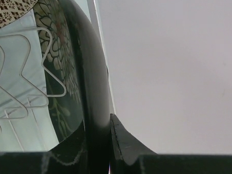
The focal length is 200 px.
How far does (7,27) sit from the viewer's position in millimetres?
230

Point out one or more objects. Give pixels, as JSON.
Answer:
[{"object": "black square floral plate", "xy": [65, 72]}, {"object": "wire dividers", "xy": [3, 83]}]

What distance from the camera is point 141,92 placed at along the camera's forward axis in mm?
396

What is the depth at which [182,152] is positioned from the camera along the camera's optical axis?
15.68 inches

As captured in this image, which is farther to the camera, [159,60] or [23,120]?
[159,60]

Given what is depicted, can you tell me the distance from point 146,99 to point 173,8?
0.551 ft

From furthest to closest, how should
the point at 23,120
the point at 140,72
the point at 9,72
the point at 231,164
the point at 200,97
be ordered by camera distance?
the point at 140,72
the point at 200,97
the point at 23,120
the point at 9,72
the point at 231,164

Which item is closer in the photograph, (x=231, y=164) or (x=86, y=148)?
(x=231, y=164)

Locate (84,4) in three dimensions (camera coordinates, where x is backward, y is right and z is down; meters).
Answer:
(-0.372, -0.059, -0.152)

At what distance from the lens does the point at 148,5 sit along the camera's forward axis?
0.320 meters

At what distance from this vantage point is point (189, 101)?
1.134ft

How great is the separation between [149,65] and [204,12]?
11.9 cm

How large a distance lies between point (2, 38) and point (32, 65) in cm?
5.7

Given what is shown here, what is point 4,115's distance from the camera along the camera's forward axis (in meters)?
0.267

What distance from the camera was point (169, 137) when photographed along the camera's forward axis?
15.84 inches

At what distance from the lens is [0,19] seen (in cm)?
19.2

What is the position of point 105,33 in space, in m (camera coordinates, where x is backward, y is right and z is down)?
(-0.389, -0.021, -0.103)

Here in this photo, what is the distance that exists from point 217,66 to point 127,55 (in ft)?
0.497
